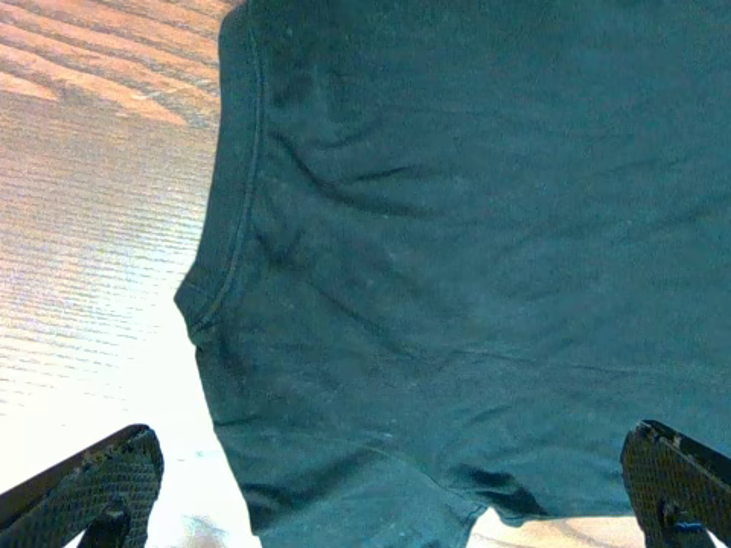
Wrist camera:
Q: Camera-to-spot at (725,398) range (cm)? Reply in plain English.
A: Maybe 34.8 cm.
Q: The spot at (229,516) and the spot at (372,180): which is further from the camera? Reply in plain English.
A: The spot at (229,516) is further away.
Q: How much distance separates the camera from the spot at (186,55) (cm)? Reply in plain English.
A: Looks like 25.2 cm.
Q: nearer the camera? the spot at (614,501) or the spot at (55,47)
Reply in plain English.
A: The spot at (55,47), I think.
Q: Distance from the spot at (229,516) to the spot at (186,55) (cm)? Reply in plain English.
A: ~27.4 cm
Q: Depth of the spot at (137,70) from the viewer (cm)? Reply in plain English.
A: 25.1 cm from the camera.
